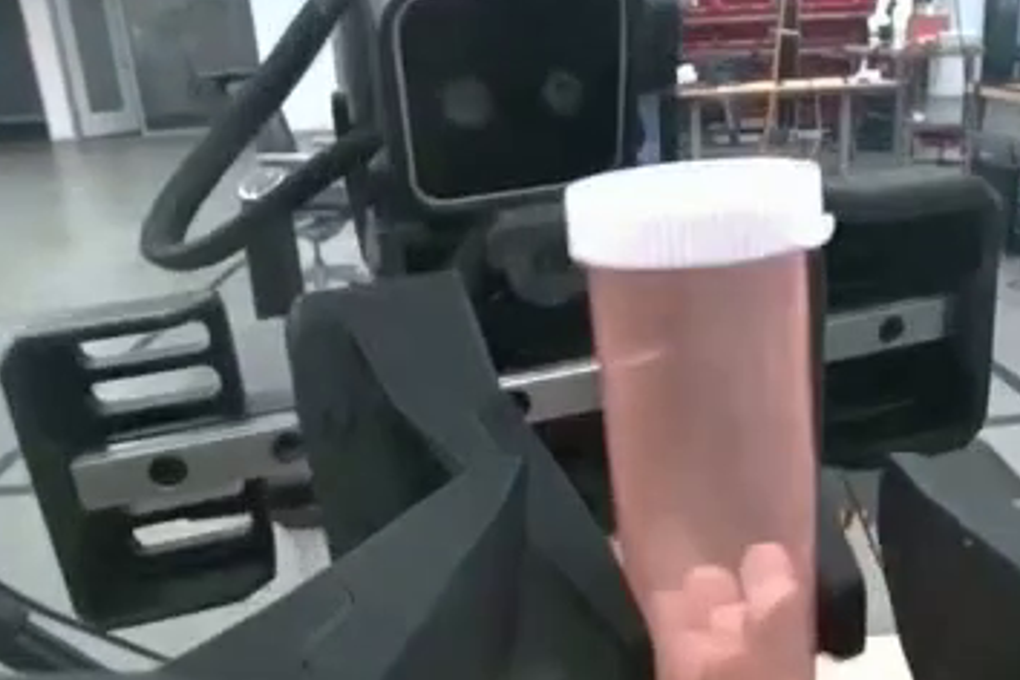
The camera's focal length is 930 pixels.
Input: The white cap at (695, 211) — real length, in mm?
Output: about 28 millimeters
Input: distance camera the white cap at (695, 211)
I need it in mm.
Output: about 97 millimeters
